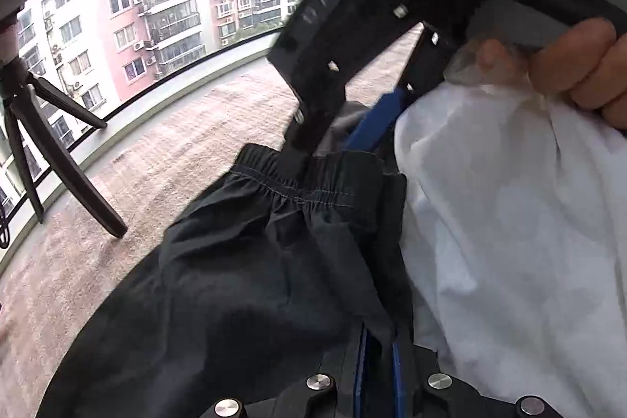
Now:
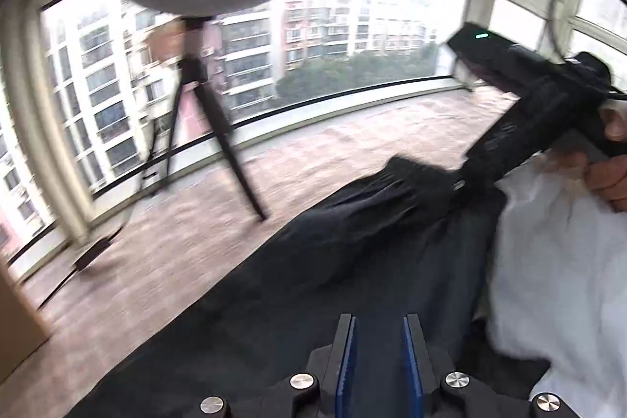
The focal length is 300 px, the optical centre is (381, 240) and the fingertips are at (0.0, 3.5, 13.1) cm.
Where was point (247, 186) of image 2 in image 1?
[100, 200]
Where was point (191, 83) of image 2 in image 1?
[13, 96]
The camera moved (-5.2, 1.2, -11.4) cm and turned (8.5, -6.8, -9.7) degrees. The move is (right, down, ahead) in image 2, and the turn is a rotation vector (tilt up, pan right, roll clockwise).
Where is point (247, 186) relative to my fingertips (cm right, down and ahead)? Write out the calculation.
In image 1: (100, 200)
Lens distortion: too large to triangulate
Estimated depth ≈ 28.3 cm
Right of the camera ≈ -13.8 cm
Down from the camera ≈ -5.6 cm
From the fingertips = (right, down, depth) − fingertips = (-13.8, -5.6, 28.3) − (0.0, 3.5, 13.1) = (-13.8, -9.1, 15.2) cm
Between the fingers? no
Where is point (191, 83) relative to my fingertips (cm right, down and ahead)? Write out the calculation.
In image 1: (13, 96)
Lens distortion: too large to triangulate
Estimated depth ≈ 20.6 cm
Right of the camera ≈ -17.4 cm
Down from the camera ≈ -14.3 cm
From the fingertips = (right, down, depth) − fingertips = (-17.4, -14.3, 20.6) − (0.0, 3.5, 13.1) = (-17.4, -17.8, 7.5) cm
Between the fingers? no
